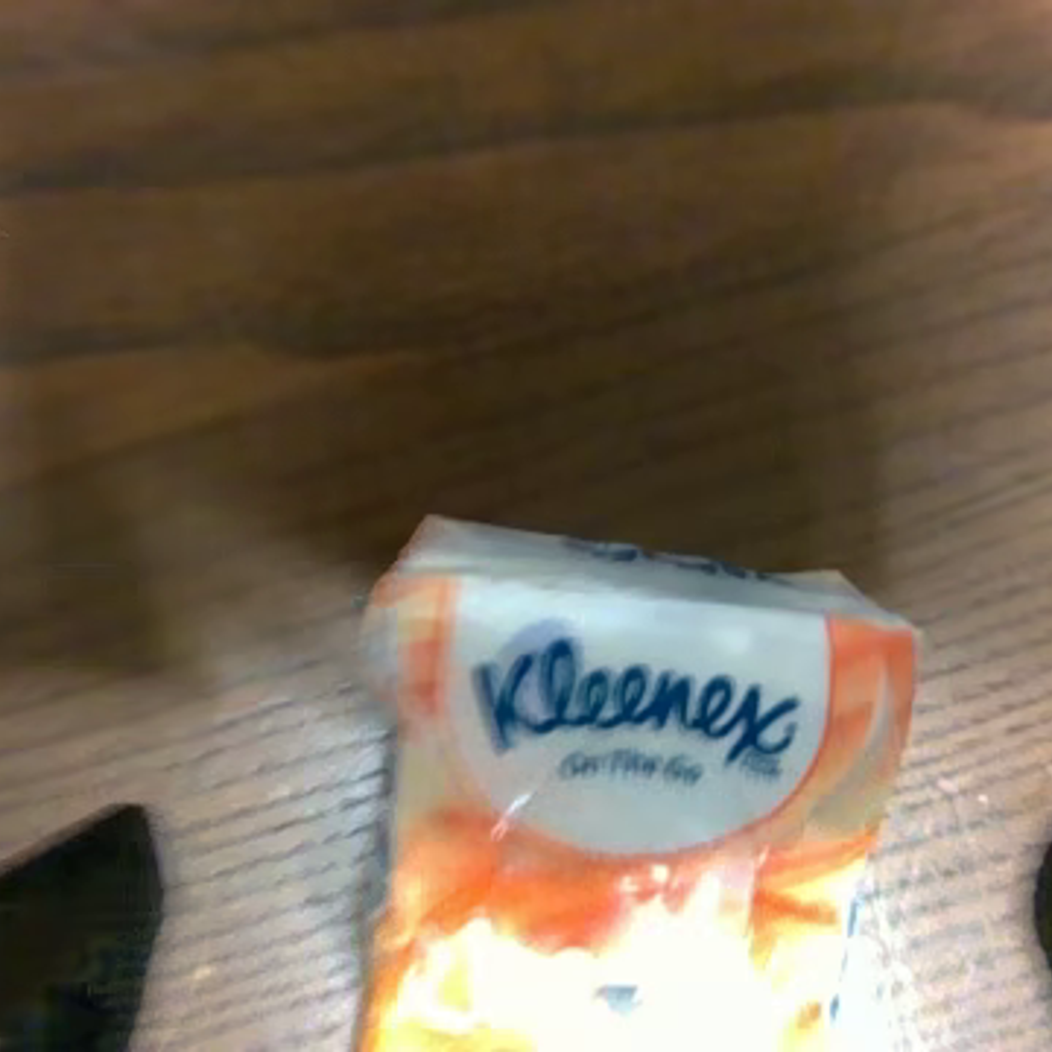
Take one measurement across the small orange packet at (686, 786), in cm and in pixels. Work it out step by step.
Physical span ≈ 4.6 cm
Endpoints: (394, 784), (888, 788)
Span in pixels = √((888 - 394)² + (788 - 784)²) = 494 px
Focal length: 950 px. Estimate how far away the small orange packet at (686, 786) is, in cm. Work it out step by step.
Depth = focal length × physical span / span in pixels = 950 × 4.6 / 494 = 8.8 cm
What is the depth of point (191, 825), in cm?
11.6
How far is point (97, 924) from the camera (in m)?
0.09
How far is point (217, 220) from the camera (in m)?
0.10
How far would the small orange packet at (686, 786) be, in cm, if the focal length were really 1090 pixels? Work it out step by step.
Depth = focal length × physical span / span in pixels = 1090 × 4.6 / 494 = 10.1 cm
